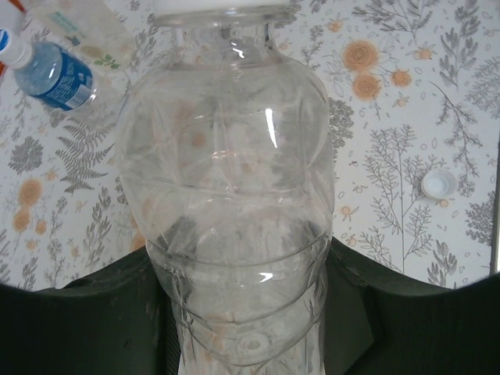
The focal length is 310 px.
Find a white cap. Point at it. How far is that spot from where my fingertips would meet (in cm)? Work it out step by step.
Where the fingertips would meet: pixel (249, 226), depth ≈ 14.9 cm
White cap: pixel (16, 51), depth ≈ 28.8 cm
Forward = object depth − fingertip depth = 28.8 − 14.9 = 13.9 cm
Right of the fingertips ≈ -22.0 cm
Down from the fingertips ≈ -14.9 cm
Straight-line distance = √(forward² + right² + down²) = √(13.9² + (-22.0)² + (-14.9)²) = 30.0 cm
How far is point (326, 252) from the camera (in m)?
0.104
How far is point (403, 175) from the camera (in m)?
0.325
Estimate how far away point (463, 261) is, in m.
0.296
